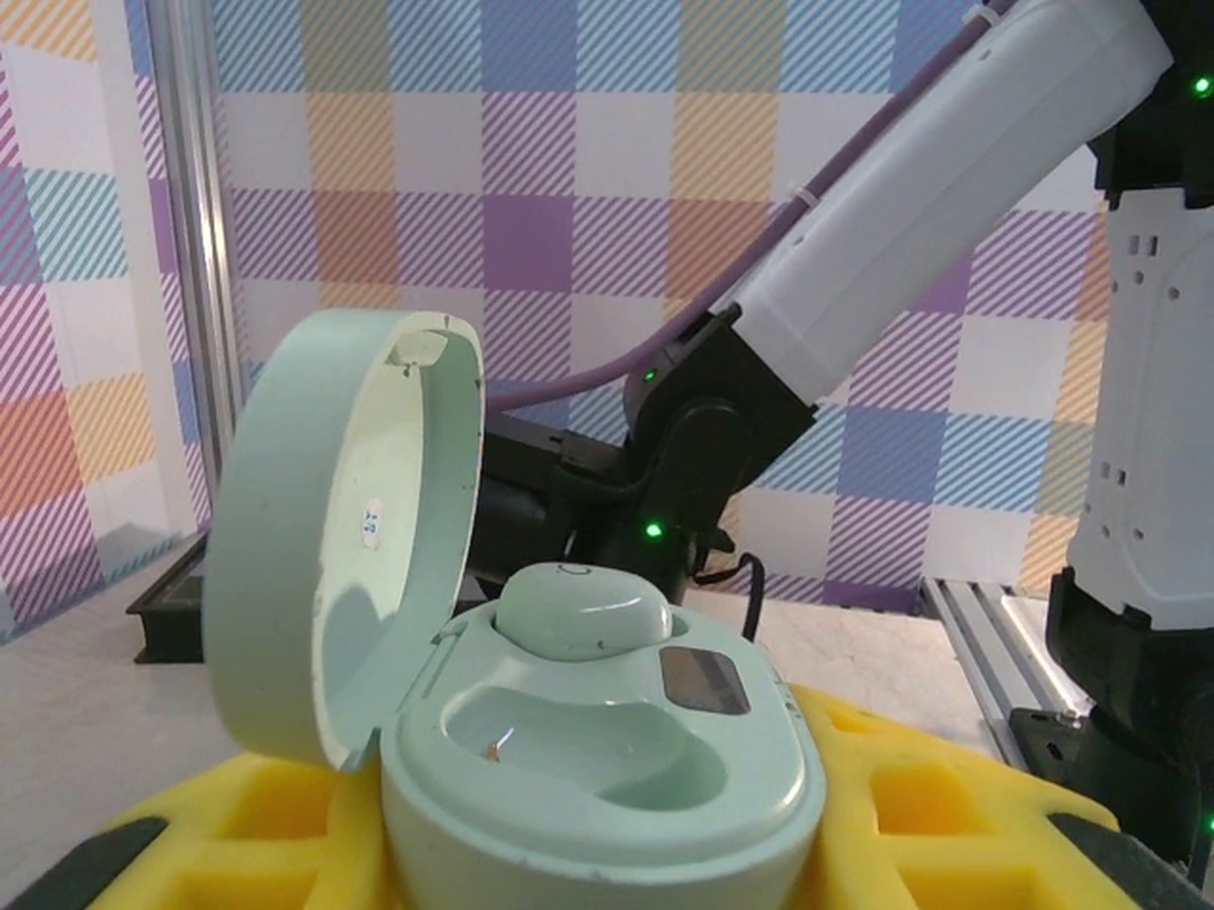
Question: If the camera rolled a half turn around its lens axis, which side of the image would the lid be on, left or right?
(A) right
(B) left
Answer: A

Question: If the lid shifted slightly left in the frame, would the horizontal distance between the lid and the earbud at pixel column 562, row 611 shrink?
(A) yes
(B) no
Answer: B

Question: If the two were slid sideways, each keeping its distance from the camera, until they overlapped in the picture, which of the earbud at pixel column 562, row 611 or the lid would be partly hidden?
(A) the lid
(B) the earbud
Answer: B

